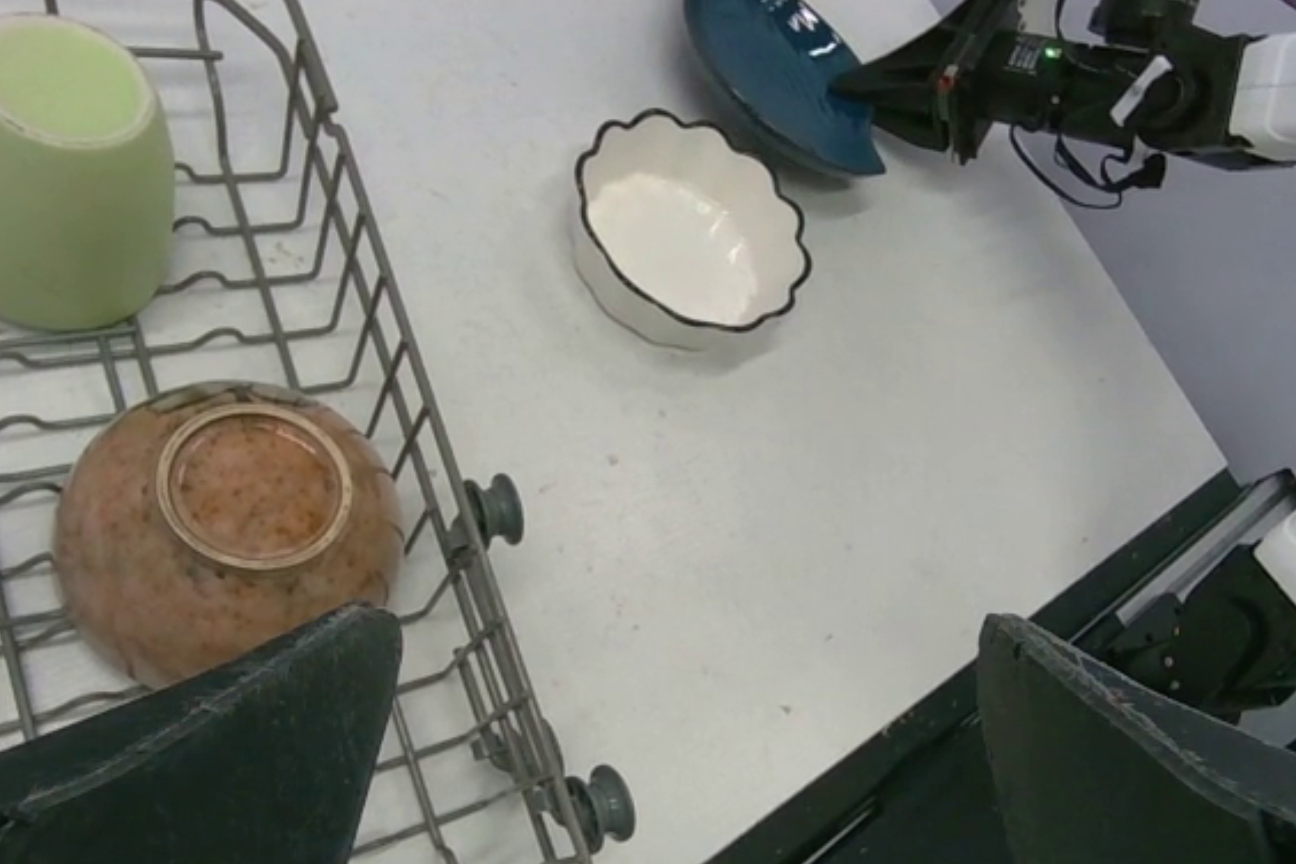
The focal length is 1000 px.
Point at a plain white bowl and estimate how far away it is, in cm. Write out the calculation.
Pixel: (690, 256)
Edge pixels: (580, 158), (783, 313)
Size in pixels = sqrt((783 - 580)^2 + (313 - 158)^2) = 255 px
Actual size ≈ 13.9 cm
Depth = focal length * actual size / size in pixels = 1000 * 13.9 / 255 = 54.5 cm
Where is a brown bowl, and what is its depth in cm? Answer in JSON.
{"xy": [230, 525], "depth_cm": 35.0}
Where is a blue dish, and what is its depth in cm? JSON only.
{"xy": [773, 54], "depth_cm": 65.4}
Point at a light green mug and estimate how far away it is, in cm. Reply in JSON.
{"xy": [42, 219], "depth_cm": 35.5}
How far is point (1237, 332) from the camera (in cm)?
77.5
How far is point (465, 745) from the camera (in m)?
0.435
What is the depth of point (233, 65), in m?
0.497
